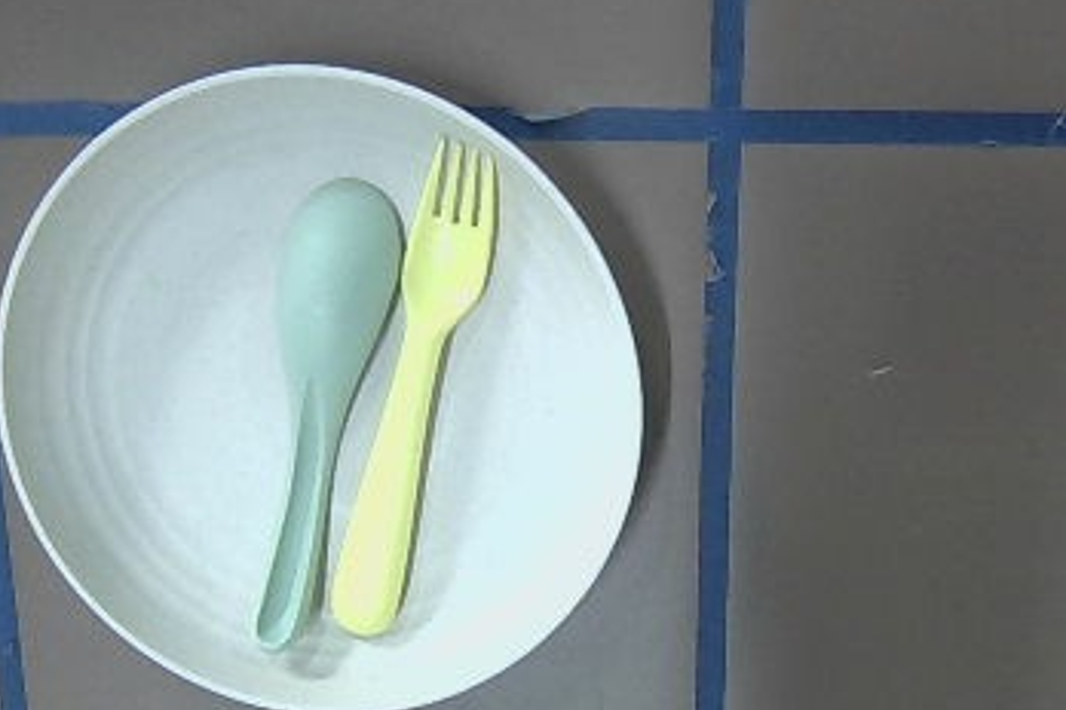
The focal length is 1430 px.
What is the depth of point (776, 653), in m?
0.48
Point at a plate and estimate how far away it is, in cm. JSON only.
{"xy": [133, 414], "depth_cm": 46.4}
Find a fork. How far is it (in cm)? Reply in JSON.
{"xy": [408, 402], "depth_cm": 45.1}
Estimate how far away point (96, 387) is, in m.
0.46
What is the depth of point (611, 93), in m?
0.43
